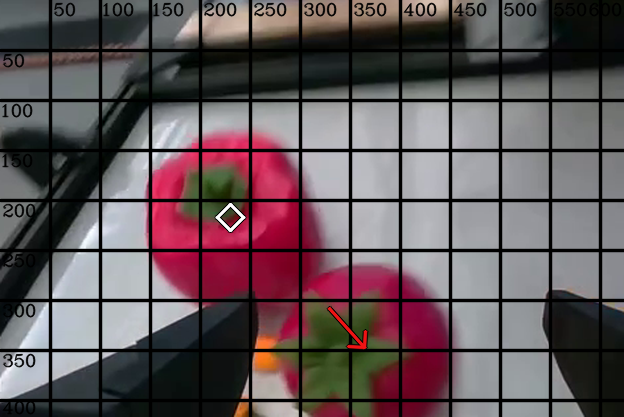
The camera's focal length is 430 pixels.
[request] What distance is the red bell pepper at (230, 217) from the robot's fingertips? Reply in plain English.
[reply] Looks like 9.2 cm.
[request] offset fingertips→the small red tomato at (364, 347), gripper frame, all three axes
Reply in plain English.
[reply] Travel 1.0 cm to the left, 2.4 cm down and 2.2 cm forward.
